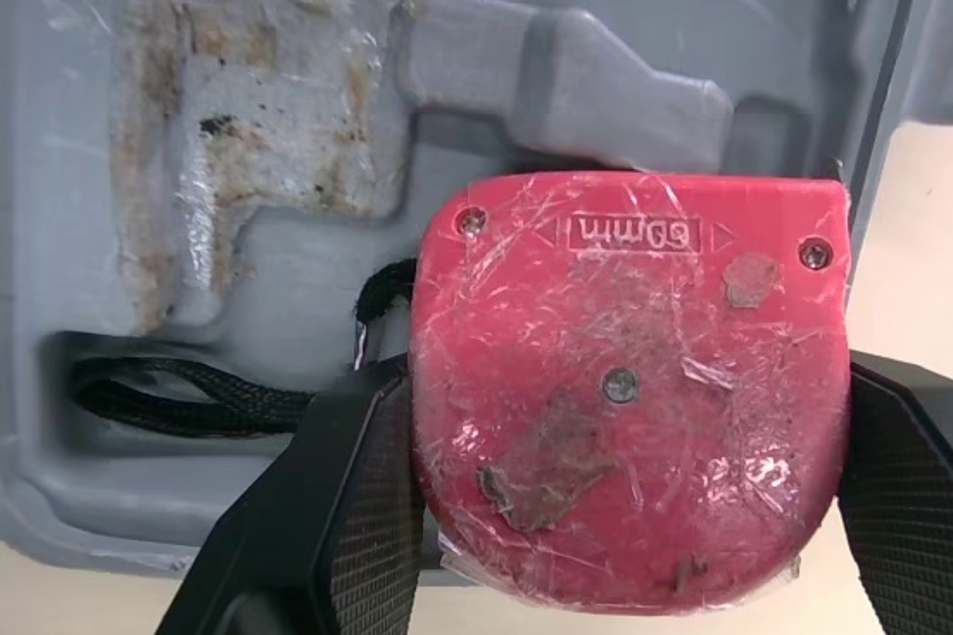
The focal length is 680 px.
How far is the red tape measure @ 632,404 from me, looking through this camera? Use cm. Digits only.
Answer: 8.5
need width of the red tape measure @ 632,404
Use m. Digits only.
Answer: 0.056
